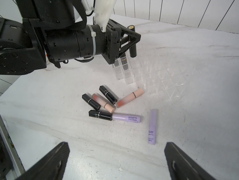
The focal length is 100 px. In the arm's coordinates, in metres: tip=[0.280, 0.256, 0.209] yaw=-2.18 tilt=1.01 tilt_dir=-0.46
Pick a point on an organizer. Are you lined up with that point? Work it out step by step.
Organizer: at (167, 81)
Going straight down, the gripper lands at: (134, 151)
Error right in the image: about 0.120 m
Error up in the image: about 0.181 m
Image right, in the arm's axes = (cos(yaw), sin(yaw)) = (cos(-2.18), sin(-2.18)) = (-0.572, -0.820)
Image up, in the arm's axes = (-sin(yaw), cos(yaw)) = (0.820, -0.572)
Move = error right * image right + error up * image up = 0.120 * (-0.572, -0.820) + 0.181 * (0.820, -0.572) = (0.080, -0.202) m
Target = tip + move = (0.280, 0.256) + (0.080, -0.202) = (0.360, 0.054) m
Distance to move = sqrt(0.080^2 + (-0.202)^2) = 0.217 m
Lined up (within 0.02 m)? 0.217 >= 0.02, so no
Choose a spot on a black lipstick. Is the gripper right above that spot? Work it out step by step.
Black lipstick: at (132, 46)
Going straight down, the gripper lands at: (134, 151)
Error right in the image: about 0.023 m
Error up in the image: about 0.199 m
Image right, in the arm's axes = (cos(yaw), sin(yaw)) = (cos(-2.18), sin(-2.18)) = (-0.572, -0.820)
Image up, in the arm's axes = (-sin(yaw), cos(yaw)) = (0.820, -0.572)
Move = error right * image right + error up * image up = 0.023 * (-0.572, -0.820) + 0.199 * (0.820, -0.572) = (0.150, -0.133) m
Target = tip + move = (0.280, 0.256) + (0.150, -0.133) = (0.430, 0.123) m
Distance to move = sqrt(0.150^2 + (-0.133)^2) = 0.200 m
Lined up (within 0.02 m)? 0.200 >= 0.02, so no
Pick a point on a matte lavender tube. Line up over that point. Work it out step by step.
Matte lavender tube: at (152, 126)
Going straight down, the gripper lands at: (134, 151)
Error right in the image: about 0.053 m
Error up in the image: about 0.054 m
Image right, in the arm's axes = (cos(yaw), sin(yaw)) = (cos(-2.18), sin(-2.18)) = (-0.572, -0.820)
Image up, in the arm's axes = (-sin(yaw), cos(yaw)) = (0.820, -0.572)
Move = error right * image right + error up * image up = 0.053 * (-0.572, -0.820) + 0.054 * (0.820, -0.572) = (0.014, -0.074) m
Target = tip + move = (0.280, 0.256) + (0.014, -0.074) = (0.294, 0.182) m
Distance to move = sqrt(0.014^2 + (-0.074)^2) = 0.075 m
Already lined up (within 0.02 m)? 0.075 >= 0.02, so no
